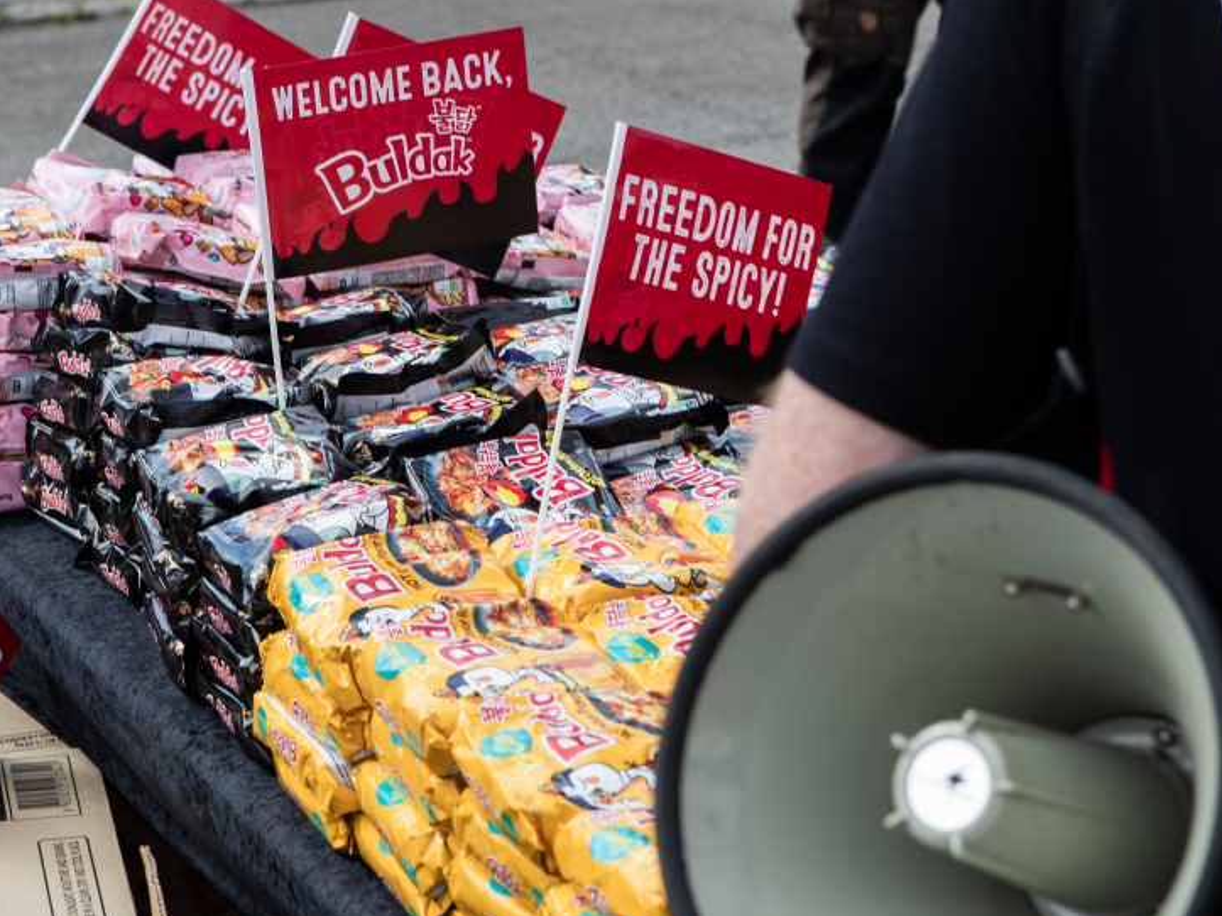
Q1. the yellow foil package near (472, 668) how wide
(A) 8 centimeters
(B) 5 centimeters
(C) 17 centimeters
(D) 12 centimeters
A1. D

